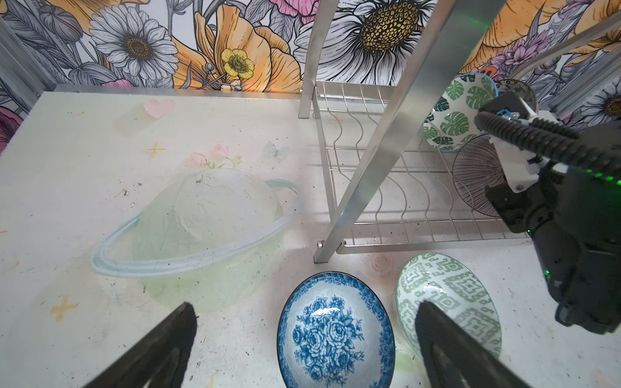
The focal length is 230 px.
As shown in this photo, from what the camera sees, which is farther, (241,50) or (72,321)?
(241,50)

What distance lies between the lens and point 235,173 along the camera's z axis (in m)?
0.366

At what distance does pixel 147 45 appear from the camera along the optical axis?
391 millimetres

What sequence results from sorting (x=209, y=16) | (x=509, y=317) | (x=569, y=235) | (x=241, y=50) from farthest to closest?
(x=241, y=50) → (x=209, y=16) → (x=509, y=317) → (x=569, y=235)

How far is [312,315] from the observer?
0.275 m

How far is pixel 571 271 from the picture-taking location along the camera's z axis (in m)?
0.171

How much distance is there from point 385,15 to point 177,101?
1.328 feet

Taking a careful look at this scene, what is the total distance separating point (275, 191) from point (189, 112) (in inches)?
8.71

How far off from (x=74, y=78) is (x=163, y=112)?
0.196m

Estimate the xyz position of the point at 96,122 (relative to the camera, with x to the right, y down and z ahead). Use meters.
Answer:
(-0.357, -0.111, 0.372)

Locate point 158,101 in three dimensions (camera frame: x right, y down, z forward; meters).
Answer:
(-0.280, -0.160, 0.413)

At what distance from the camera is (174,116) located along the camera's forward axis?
40.3cm

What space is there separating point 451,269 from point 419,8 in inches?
16.05

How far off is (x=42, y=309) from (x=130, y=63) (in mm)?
385

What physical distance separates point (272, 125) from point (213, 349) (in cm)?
33.2

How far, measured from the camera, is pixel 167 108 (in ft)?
1.338

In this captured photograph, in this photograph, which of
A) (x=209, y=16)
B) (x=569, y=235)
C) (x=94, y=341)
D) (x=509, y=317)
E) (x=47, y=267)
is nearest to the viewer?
(x=569, y=235)

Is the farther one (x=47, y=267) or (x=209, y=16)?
(x=209, y=16)

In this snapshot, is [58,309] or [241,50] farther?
[241,50]

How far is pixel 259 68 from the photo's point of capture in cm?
44.9

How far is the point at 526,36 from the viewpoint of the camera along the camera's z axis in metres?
0.466

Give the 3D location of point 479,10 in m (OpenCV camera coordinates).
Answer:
(0.060, -0.060, 0.079)

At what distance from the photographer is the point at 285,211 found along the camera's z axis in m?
0.346
